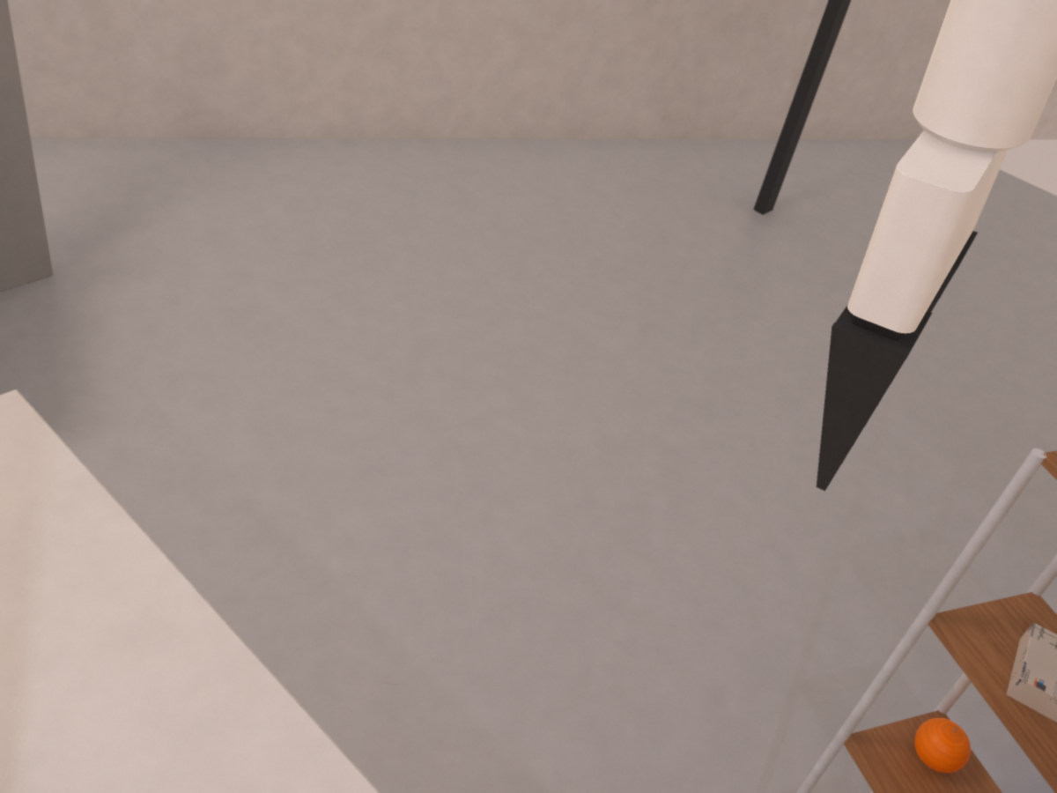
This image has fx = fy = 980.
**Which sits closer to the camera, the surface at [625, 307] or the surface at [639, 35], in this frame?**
The surface at [625, 307].

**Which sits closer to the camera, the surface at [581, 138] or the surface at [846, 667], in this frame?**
The surface at [846, 667].

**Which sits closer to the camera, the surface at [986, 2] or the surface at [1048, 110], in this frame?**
The surface at [986, 2].

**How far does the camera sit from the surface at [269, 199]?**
2.79 m.

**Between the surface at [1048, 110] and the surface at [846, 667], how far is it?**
3.29 m.

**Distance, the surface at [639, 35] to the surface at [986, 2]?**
3.15 m.

